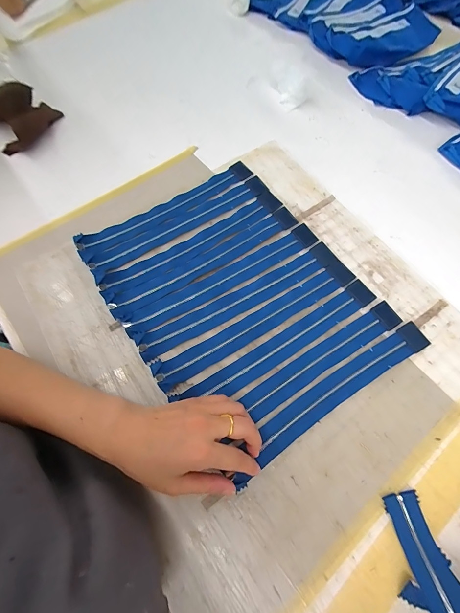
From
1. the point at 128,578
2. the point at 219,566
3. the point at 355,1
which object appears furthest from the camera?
the point at 355,1

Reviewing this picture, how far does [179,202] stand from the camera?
456 mm

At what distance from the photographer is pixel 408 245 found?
0.43 m

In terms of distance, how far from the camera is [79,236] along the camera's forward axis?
16.16 inches

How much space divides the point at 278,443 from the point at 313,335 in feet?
0.45

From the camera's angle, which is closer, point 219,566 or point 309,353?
point 219,566

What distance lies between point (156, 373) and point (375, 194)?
1.450 ft

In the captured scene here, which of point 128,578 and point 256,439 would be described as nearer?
point 128,578

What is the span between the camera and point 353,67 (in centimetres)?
57.8

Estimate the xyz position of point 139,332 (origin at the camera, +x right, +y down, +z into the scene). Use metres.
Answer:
(-0.112, 0.032, 0.360)

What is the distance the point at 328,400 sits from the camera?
1.109 ft

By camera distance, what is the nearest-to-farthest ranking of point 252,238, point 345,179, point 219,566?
point 219,566, point 252,238, point 345,179

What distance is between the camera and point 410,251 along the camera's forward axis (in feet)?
1.42

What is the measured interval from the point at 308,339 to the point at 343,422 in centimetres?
10.1

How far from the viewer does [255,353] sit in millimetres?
358

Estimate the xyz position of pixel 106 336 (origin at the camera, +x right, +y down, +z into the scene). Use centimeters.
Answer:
(-15.6, 3.7, 36.8)

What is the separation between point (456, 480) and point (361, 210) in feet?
1.21

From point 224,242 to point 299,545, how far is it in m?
0.36

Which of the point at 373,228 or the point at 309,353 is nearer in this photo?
the point at 309,353

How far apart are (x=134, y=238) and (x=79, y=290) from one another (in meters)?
0.11

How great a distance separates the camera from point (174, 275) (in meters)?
0.41

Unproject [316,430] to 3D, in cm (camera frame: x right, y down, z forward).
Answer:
(9.7, 13.9, 32.6)

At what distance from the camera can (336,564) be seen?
0.912 ft
